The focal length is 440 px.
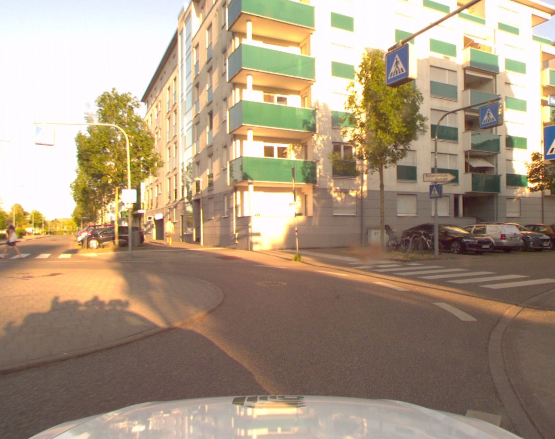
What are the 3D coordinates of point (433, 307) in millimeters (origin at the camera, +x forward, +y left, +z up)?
(8439, -2947, -1655)

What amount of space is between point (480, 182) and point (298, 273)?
71.0 feet

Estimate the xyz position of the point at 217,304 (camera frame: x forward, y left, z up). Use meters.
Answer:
(8.35, 1.16, -1.62)

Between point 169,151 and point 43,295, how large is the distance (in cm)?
3361

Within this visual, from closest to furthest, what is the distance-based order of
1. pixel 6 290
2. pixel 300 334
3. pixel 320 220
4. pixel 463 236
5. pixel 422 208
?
pixel 300 334 < pixel 6 290 < pixel 463 236 < pixel 320 220 < pixel 422 208

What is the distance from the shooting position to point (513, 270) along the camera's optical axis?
50.5 feet

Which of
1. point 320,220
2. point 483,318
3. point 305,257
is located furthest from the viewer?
point 320,220

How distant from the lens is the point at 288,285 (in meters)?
11.4

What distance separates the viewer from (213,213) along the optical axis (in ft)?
94.0

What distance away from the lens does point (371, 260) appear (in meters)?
18.7

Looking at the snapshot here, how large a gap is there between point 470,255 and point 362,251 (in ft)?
16.6

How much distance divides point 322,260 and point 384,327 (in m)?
11.7

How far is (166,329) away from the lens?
20.9ft

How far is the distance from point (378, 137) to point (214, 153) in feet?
42.0

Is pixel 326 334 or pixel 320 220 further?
pixel 320 220

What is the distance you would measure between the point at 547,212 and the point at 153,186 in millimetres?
37793

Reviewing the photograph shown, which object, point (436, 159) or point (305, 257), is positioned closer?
point (305, 257)

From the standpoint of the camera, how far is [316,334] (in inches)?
253

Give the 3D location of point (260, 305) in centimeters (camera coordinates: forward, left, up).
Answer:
(851, 35, -165)

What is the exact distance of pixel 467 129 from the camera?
33841 millimetres

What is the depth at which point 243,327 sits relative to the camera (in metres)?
6.83

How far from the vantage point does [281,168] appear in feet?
76.0

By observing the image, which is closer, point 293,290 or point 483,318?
point 483,318
